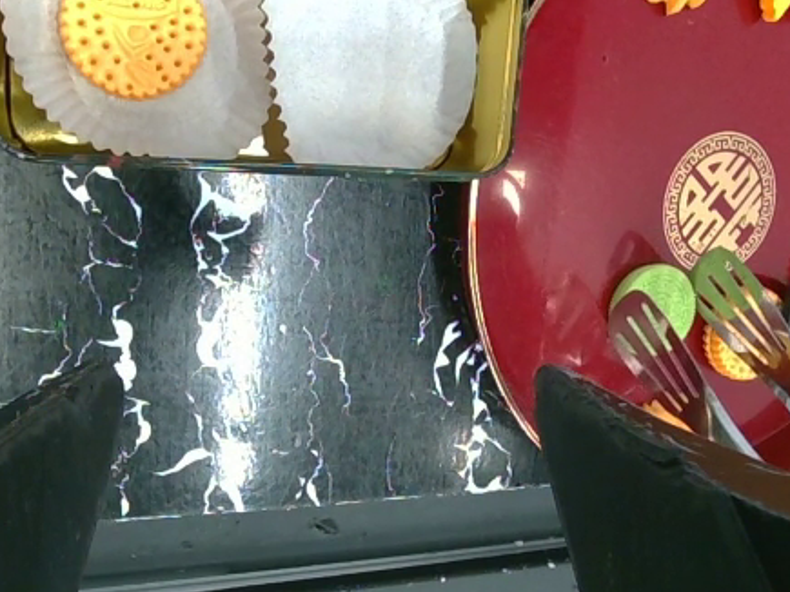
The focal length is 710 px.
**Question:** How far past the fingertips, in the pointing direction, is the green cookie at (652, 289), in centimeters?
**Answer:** About 13.4 cm

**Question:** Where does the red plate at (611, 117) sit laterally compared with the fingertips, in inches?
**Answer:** 4.8 in to the right

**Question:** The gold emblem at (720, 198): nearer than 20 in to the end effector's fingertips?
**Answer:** Yep

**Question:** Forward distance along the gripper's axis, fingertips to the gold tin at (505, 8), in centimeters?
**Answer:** About 16.1 cm

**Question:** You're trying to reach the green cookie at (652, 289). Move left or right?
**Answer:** Right

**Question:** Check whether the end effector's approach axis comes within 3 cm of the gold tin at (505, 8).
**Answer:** Nope

